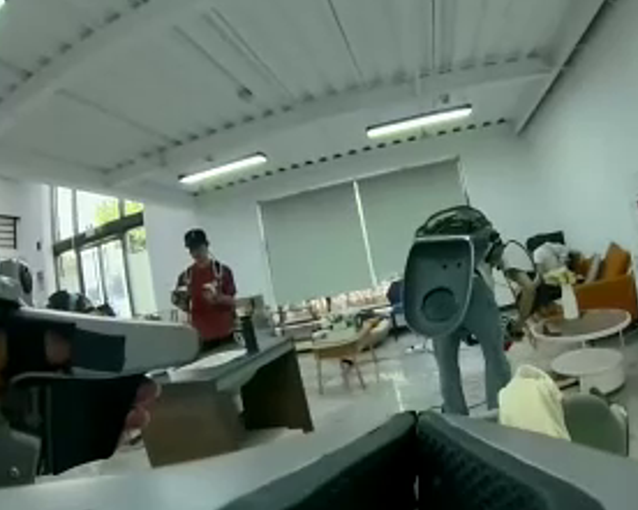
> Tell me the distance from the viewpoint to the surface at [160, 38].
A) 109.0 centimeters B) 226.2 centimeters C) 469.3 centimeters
B
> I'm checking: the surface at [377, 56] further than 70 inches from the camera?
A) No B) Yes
B
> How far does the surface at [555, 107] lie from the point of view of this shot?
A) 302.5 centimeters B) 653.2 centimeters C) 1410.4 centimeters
A
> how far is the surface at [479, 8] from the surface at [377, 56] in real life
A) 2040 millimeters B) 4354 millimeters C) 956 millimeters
C
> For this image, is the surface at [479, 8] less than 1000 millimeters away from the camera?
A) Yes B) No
B
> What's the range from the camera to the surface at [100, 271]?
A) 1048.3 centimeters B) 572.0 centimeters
B
